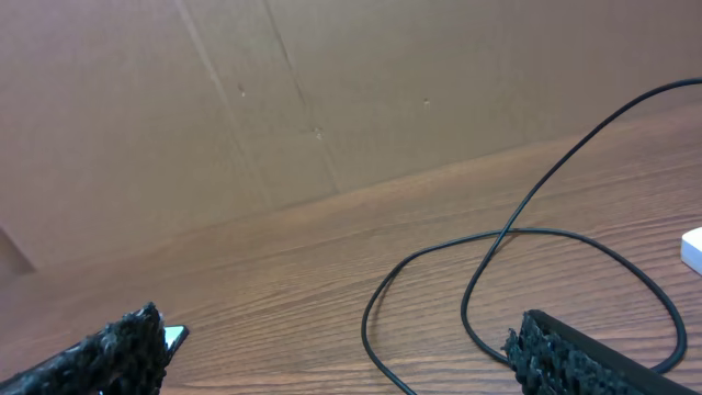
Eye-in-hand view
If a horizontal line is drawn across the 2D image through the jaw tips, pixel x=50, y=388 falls below it.
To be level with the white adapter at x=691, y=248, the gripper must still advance 16.7 centimeters.
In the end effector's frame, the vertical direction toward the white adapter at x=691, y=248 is down.
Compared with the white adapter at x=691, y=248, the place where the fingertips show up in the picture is lower.
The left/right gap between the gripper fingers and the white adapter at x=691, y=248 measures 27.0 centimeters to the right.
